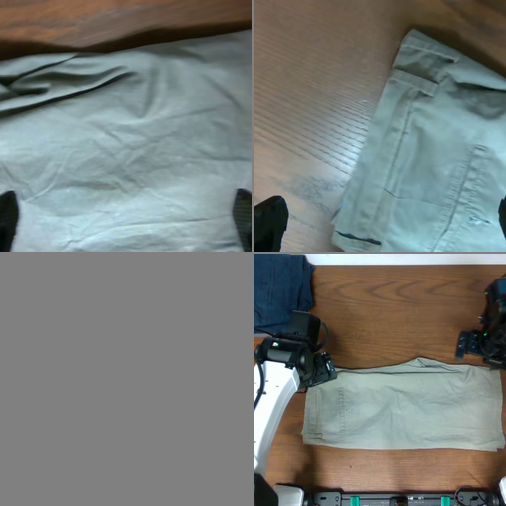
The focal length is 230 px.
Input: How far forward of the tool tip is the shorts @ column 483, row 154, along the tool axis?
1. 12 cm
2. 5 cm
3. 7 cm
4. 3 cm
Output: 1. 12 cm
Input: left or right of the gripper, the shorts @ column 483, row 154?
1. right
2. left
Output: 1. right
